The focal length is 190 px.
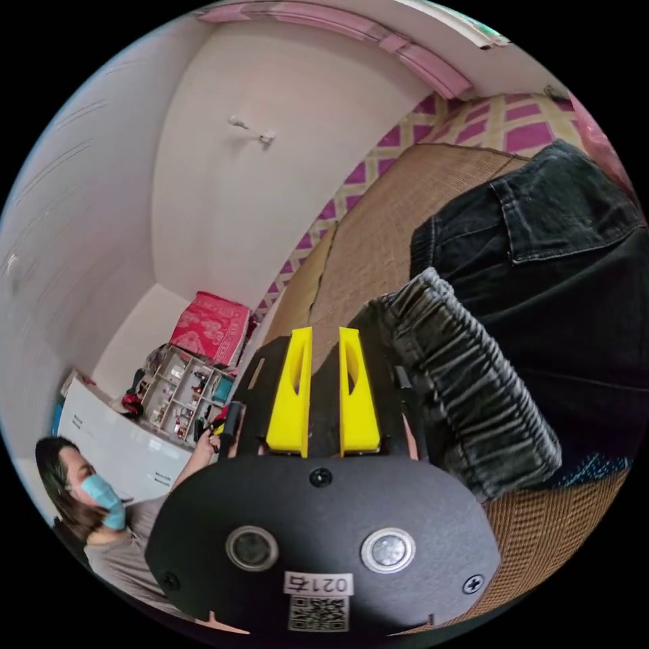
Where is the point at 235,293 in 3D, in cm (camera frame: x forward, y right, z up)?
(352.2, -177.5, 81.3)

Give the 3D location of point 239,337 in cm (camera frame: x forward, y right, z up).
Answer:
(361.4, -170.6, -4.9)

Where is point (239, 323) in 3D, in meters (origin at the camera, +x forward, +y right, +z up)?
(3.681, -1.739, 0.222)

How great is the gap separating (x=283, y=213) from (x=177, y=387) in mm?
3708

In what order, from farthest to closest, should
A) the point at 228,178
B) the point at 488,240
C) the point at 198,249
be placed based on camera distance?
the point at 198,249, the point at 228,178, the point at 488,240

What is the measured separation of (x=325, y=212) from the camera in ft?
6.863

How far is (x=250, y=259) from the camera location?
2.867m

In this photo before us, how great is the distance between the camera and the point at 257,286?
3.322m

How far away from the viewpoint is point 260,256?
2792 millimetres

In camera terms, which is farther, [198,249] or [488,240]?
[198,249]

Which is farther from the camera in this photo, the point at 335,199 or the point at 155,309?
the point at 155,309

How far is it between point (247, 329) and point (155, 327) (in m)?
2.136

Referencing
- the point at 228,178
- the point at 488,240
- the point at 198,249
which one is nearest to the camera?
the point at 488,240

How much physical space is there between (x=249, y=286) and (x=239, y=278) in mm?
222

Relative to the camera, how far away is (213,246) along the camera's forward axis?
2691mm

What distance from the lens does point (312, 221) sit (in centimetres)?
224.1

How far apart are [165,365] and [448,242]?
4.730 metres

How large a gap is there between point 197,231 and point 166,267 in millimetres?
1399

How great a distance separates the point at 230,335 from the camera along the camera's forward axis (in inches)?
139.97

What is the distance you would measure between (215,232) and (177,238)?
88.5 cm

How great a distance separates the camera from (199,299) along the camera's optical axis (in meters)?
3.535

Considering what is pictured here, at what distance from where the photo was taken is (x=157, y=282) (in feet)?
11.314

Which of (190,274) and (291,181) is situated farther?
(190,274)
